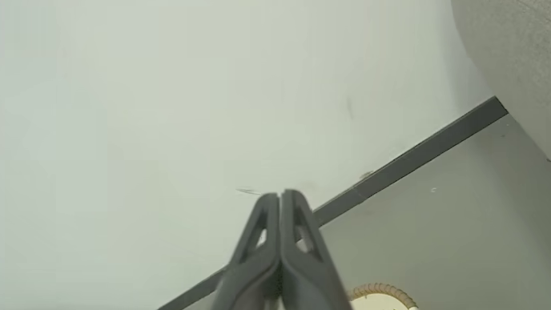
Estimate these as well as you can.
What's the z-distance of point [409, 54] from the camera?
57.9 centimeters.
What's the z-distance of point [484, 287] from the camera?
49.8 centimeters.
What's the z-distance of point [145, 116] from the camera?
64.4 centimeters.
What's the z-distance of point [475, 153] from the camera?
63.9 centimeters.
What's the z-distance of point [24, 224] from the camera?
80.8 centimeters.
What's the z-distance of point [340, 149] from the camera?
68.9 centimeters.
